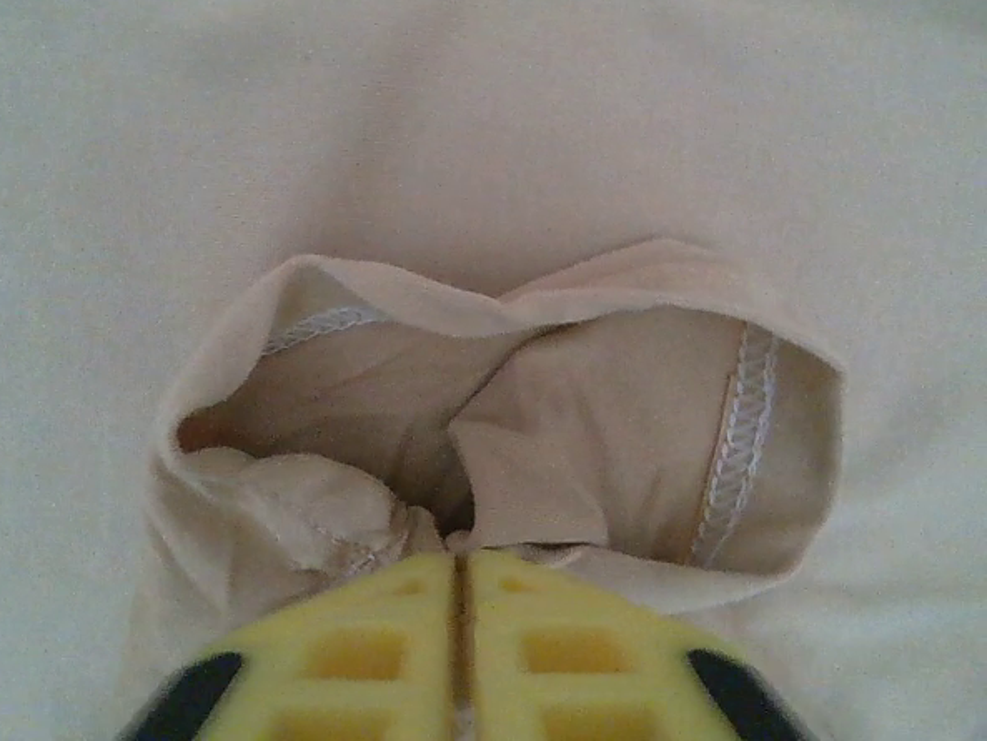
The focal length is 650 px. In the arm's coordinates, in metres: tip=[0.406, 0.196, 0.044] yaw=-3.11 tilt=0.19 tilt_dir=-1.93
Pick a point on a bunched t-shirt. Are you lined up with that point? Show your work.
Bunched t-shirt: at (555, 408)
Spot straight below the gripper: (456, 522)
Error right in the image ≈ 0.016 m
Error up in the image ≈ 0.020 m
Image right, in the arm's axes = (cos(yaw), sin(yaw)) = (cos(-3.11), sin(-3.11)) = (-1.000, -0.032)
Image up, in the arm's axes = (-sin(yaw), cos(yaw)) = (0.032, -1.000)
Move = error right × image right + error up × image up = 0.016 × (-1.000, -0.032) + 0.020 × (0.032, -1.000) = (-0.015, -0.021) m
Target = tip + move = (0.406, 0.196) + (-0.015, -0.021) = (0.391, 0.175) m
Distance to move = √((-0.015)² + (-0.021)²) = 0.026 m
Lined up (within 0.02 m)? 0.026 ≥ 0.02, so no
